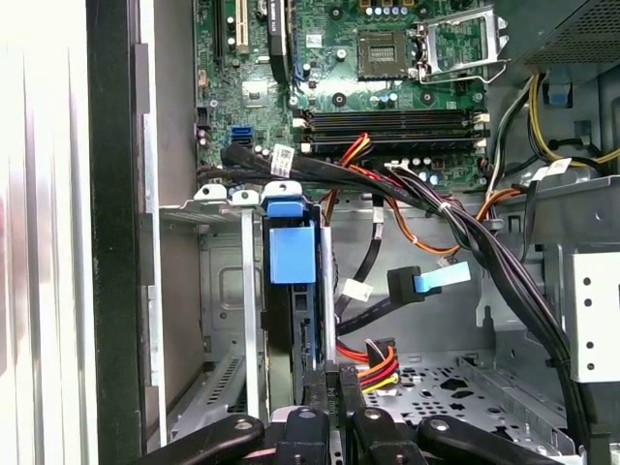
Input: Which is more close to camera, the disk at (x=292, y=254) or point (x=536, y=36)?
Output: The disk at (x=292, y=254)
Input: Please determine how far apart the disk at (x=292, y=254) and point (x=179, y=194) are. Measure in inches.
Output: 5.0 inches
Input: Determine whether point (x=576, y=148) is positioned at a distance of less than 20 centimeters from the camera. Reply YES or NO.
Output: NO
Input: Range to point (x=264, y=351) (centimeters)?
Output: 18.4 centimeters
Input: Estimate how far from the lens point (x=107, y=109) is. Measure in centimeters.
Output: 16.3 centimeters
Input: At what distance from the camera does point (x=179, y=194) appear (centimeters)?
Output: 26.9 centimeters
